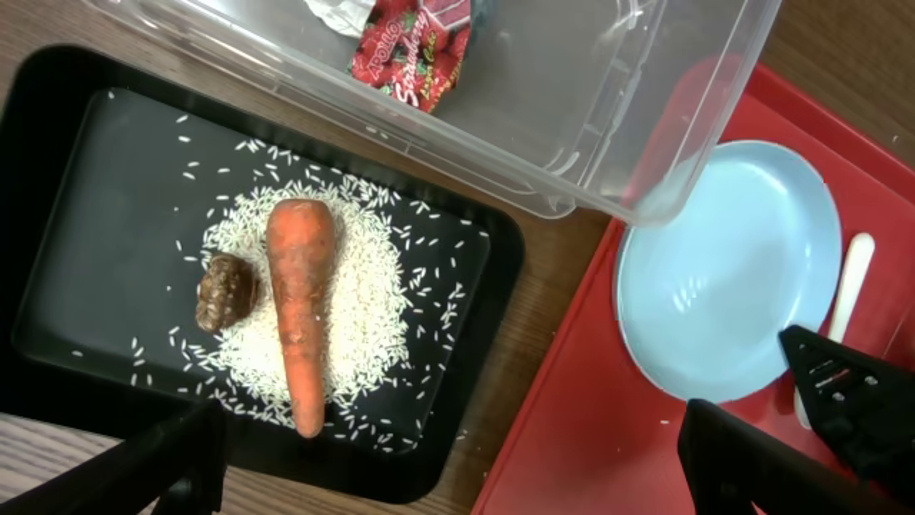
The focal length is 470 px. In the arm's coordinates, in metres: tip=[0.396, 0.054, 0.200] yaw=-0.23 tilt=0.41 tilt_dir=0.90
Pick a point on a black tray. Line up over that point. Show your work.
Black tray: pixel (65, 391)
Where the gripper would land: (396, 283)
Offset right in the image ≈ -0.188 m
Offset up in the image ≈ -0.058 m
Image right, in the arm's axes = (cos(yaw), sin(yaw)) = (cos(-0.23), sin(-0.23)) = (0.974, -0.228)
Image up, in the arm's axes = (-sin(yaw), cos(yaw)) = (0.228, 0.974)
Move = offset right × image right + offset up × image up = -0.188 × (0.974, -0.228) + (-0.058) × (0.228, 0.974) = (-0.196, -0.014) m
Goal = tip + move = (0.396, 0.054) + (-0.196, -0.014) = (0.200, 0.040) m
Distance to move = √((-0.196)² + (-0.014)²) = 0.196 m
Already lined up (within 0.02 m)? 0.196 ≥ 0.02, so no
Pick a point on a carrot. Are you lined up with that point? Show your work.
Carrot: pixel (300, 226)
Where the gripper would land: (396, 283)
Offset right in the image ≈ -0.053 m
Offset up in the image ≈ 0.037 m
Image right, in the arm's axes = (cos(yaw), sin(yaw)) = (cos(-0.23), sin(-0.23)) = (0.974, -0.228)
Image up, in the arm's axes = (-sin(yaw), cos(yaw)) = (0.228, 0.974)
Move = offset right × image right + offset up × image up = -0.053 × (0.974, -0.228) + 0.037 × (0.228, 0.974) = (-0.043, 0.048) m
Goal = tip + move = (0.396, 0.054) + (-0.043, 0.048) = (0.353, 0.102) m
Distance to move = √((-0.043)² + 0.048²) = 0.064 m
Lined up (within 0.02 m)? 0.064 ≥ 0.02, so no
